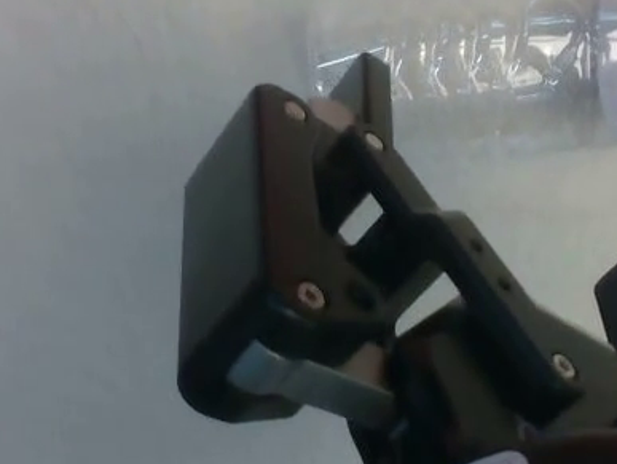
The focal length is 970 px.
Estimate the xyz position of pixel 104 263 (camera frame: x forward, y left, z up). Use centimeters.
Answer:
(44.4, 9.1, -1.5)

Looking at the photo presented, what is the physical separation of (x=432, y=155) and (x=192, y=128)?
0.326ft

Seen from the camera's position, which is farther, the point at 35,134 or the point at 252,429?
the point at 252,429

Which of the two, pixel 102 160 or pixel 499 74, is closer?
pixel 499 74

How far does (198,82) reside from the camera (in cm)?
39.4

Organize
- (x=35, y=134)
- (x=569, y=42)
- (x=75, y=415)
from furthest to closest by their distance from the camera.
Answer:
(x=75, y=415) > (x=35, y=134) > (x=569, y=42)

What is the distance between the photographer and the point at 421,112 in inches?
15.57

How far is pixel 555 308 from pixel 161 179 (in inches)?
7.41

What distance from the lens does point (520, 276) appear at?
1.435ft

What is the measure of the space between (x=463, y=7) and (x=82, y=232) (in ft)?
0.62

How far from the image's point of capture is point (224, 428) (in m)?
0.50

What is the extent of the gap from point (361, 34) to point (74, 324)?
0.20 meters

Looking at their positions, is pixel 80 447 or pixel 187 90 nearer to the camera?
pixel 187 90

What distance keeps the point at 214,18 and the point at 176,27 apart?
0.01 meters

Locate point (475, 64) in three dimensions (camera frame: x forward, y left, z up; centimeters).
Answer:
(38.3, -6.6, 6.6)

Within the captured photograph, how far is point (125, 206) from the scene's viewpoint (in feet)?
1.40

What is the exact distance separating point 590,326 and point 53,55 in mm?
263

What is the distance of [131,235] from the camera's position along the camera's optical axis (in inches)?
17.15

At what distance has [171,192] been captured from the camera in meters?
0.42

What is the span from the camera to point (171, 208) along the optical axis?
427 mm

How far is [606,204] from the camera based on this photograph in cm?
41.5

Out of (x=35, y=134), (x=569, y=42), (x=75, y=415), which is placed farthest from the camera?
(x=75, y=415)

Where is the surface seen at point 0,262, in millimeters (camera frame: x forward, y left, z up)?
(447, 136, -14)
